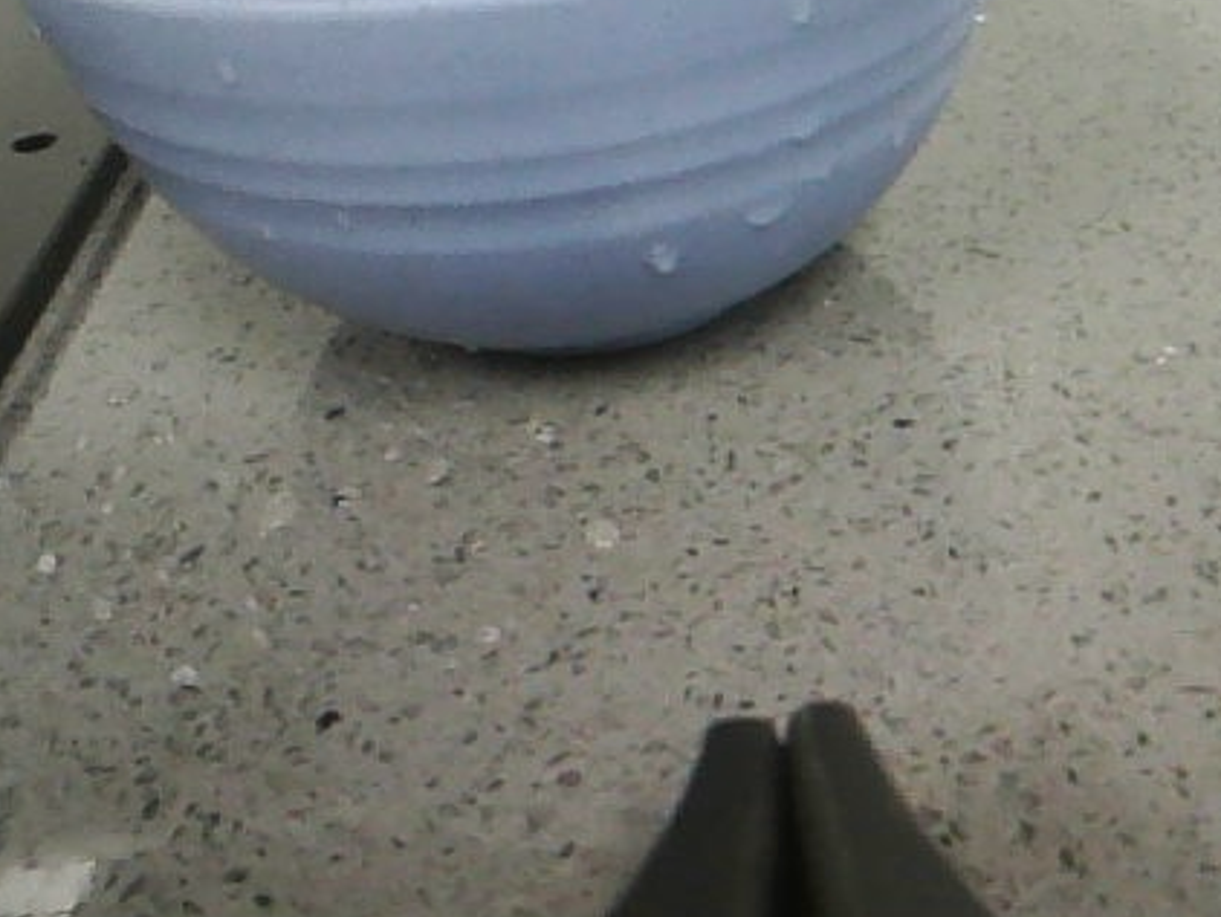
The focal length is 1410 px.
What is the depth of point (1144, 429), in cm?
20.6
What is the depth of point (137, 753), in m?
0.170
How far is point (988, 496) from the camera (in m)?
0.197
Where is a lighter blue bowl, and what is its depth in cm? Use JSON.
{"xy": [525, 59], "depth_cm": 15.9}
